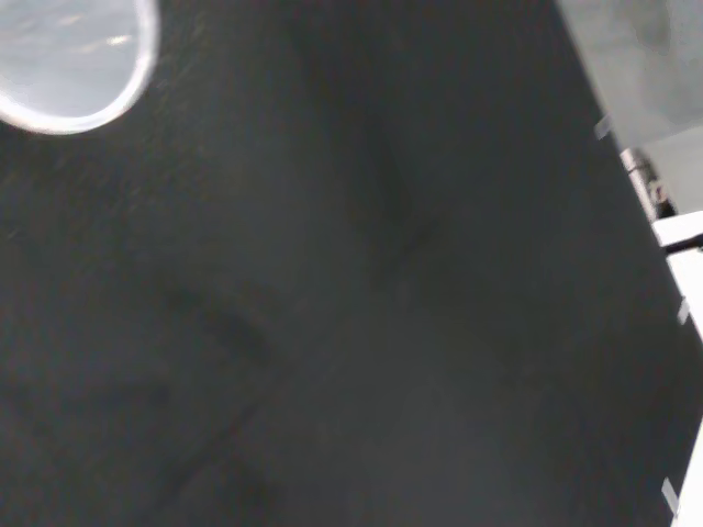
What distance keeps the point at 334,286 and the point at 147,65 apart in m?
0.190

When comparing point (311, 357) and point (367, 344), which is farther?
point (367, 344)

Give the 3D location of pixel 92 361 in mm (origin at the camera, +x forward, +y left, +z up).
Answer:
(360, 139, -52)

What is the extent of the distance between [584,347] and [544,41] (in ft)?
1.079

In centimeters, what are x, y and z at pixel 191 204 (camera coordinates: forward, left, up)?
(41.2, 10.0, 3.7)

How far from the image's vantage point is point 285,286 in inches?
17.79

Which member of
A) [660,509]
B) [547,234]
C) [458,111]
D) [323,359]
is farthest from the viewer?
[660,509]

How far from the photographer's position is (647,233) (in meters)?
0.843

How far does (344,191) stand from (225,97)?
0.112 meters

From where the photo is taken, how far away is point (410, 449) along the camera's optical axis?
511 millimetres

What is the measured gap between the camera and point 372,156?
1.722 ft

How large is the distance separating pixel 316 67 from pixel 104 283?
0.749 ft

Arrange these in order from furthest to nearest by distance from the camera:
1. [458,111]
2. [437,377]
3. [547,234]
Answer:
[547,234] → [458,111] → [437,377]

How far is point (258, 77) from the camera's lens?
1.501ft

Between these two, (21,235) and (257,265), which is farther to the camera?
(257,265)

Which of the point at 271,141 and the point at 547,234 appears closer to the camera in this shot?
the point at 271,141

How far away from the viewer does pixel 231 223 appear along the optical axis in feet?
1.408

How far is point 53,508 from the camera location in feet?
1.103

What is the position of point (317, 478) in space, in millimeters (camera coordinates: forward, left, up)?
(448, 24, -142)

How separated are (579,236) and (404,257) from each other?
0.279 meters

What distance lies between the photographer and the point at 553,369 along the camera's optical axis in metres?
0.658

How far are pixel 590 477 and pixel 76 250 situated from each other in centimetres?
54.1

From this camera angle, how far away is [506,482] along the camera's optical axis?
0.583 m
